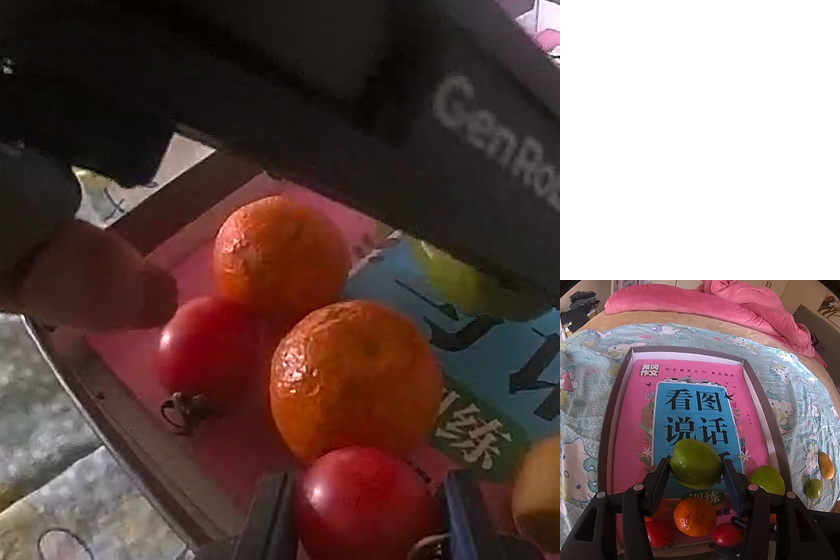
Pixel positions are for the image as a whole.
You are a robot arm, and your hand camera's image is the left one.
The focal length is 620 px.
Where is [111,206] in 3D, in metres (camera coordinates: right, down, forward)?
(-0.069, -0.031, 0.247)

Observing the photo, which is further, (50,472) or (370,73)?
(50,472)

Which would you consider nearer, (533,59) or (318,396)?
(533,59)

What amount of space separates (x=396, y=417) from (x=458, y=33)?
0.345ft

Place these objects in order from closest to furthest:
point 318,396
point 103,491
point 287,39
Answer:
point 287,39, point 318,396, point 103,491

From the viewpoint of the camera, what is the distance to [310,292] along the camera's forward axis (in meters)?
0.172

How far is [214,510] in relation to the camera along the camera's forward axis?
0.152 meters

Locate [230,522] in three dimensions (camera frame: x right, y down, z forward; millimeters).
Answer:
(-14, 61, 150)

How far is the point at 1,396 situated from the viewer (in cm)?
19.5

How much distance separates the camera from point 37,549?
0.518 ft

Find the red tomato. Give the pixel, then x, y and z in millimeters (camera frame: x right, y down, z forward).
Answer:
[367,515], at (15, 44, 108)

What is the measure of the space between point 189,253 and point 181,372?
67mm

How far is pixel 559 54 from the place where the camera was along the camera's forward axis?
11.09 inches

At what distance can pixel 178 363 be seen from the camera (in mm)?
159

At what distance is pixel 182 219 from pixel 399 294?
78 millimetres

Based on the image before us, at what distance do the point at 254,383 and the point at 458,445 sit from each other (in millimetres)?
57

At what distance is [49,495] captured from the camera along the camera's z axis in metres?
0.170

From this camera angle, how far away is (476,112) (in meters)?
0.045
